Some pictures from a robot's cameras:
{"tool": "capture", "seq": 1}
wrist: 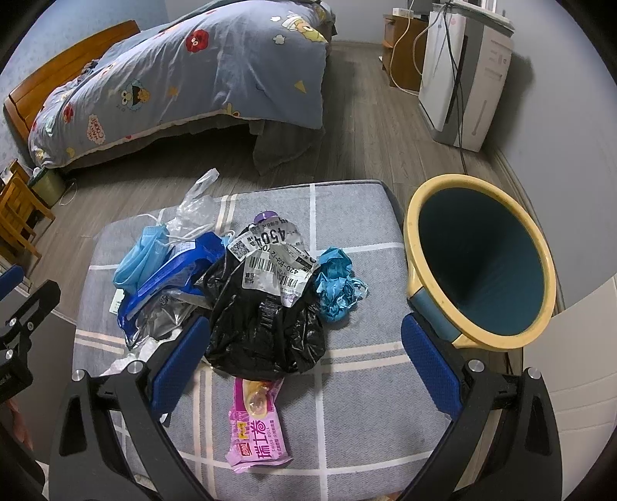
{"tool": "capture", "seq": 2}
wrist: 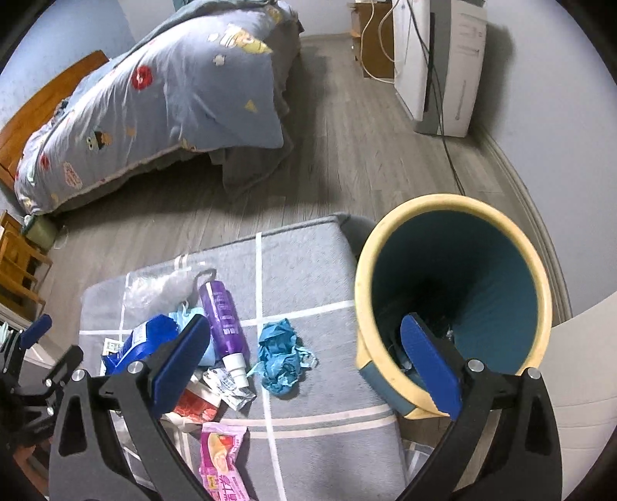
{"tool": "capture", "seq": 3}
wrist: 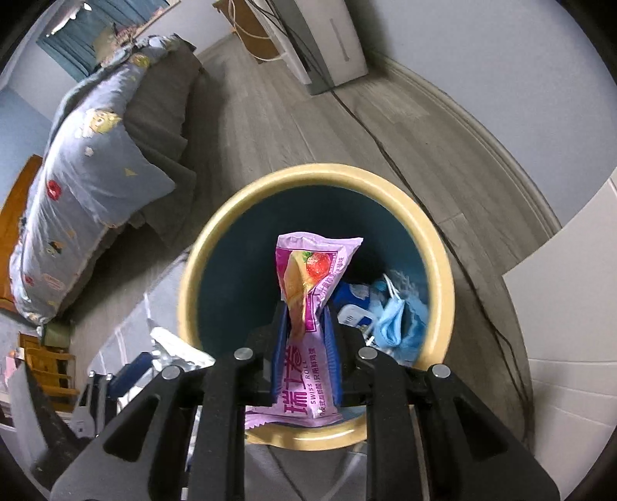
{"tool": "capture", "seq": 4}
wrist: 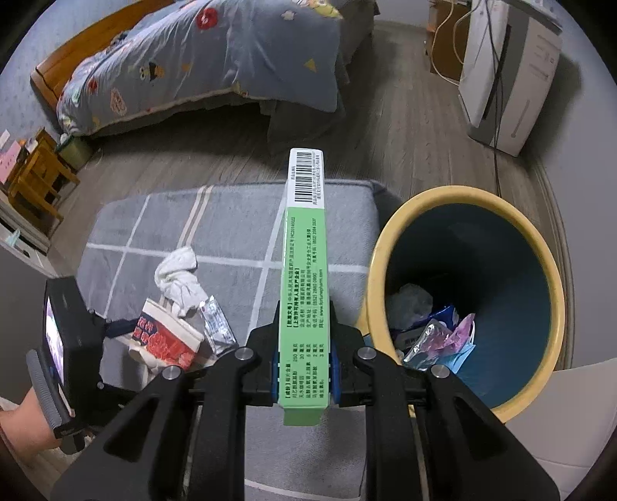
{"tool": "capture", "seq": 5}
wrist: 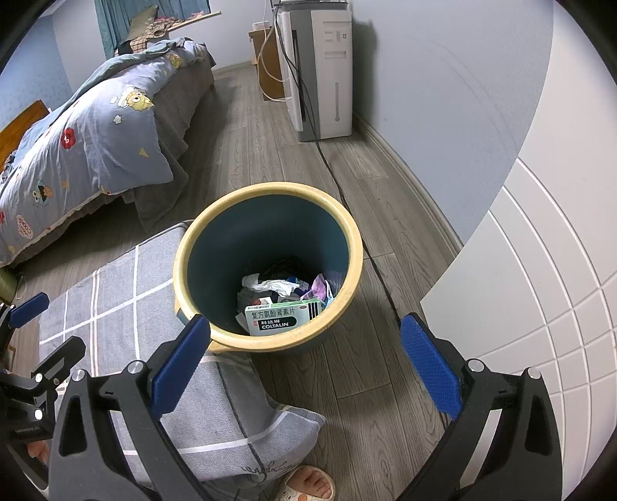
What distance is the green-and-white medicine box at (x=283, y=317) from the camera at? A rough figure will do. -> 383 millimeters
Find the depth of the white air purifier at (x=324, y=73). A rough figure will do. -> 682 millimeters
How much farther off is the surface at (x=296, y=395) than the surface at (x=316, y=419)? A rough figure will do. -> 126 millimeters
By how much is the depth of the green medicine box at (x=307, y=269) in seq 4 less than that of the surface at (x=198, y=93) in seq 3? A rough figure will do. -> 1115 millimeters
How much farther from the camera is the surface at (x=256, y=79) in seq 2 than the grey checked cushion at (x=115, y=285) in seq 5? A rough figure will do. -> 69 millimeters
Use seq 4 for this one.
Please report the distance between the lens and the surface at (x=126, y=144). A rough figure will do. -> 929 millimeters
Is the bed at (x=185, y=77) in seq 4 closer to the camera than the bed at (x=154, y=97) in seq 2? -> No
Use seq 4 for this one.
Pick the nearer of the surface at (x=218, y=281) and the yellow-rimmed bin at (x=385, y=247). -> The yellow-rimmed bin at (x=385, y=247)
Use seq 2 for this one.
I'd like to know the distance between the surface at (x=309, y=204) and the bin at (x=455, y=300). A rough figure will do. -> 434 millimeters
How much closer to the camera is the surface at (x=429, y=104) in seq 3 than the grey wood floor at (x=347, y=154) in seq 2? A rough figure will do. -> 228 millimeters
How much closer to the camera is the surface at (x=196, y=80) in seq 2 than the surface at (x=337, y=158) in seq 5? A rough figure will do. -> 451 millimeters
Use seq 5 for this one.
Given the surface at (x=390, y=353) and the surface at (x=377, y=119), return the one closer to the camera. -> The surface at (x=390, y=353)
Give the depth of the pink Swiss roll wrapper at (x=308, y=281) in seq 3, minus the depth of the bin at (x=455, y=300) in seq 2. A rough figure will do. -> -257 millimeters
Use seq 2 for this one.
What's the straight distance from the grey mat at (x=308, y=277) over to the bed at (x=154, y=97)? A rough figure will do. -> 601 millimeters
